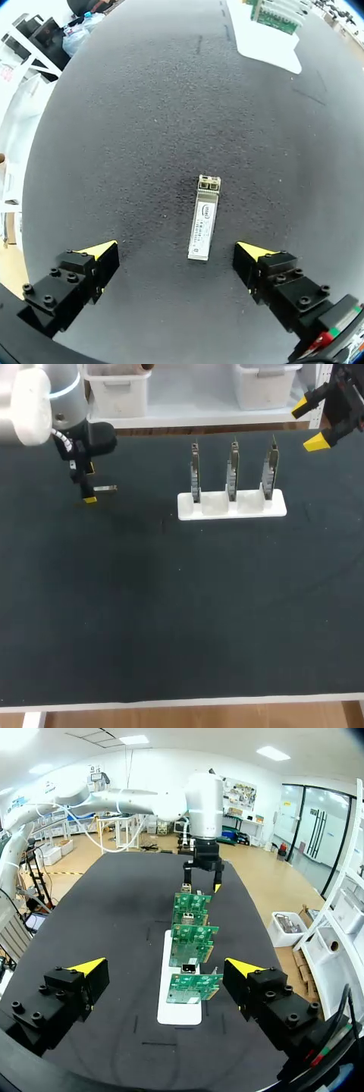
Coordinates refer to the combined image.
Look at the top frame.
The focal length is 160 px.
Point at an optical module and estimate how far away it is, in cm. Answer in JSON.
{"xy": [203, 217], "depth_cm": 10.0}
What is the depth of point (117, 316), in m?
0.107
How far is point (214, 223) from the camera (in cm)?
9.9
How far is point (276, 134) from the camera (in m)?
0.106
